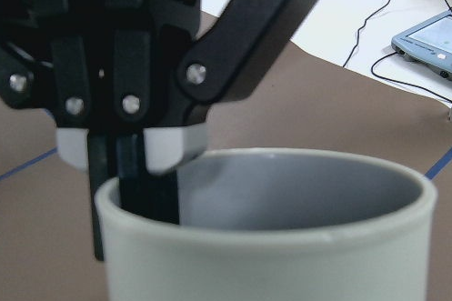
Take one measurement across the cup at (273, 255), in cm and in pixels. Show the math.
Real size ≈ 8.4 cm
Edge pixels: (105, 255), (427, 255)
Apparent size = 427 − 105 = 322 px
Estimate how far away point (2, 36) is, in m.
0.129
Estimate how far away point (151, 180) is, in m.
0.125
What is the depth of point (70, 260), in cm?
44.7
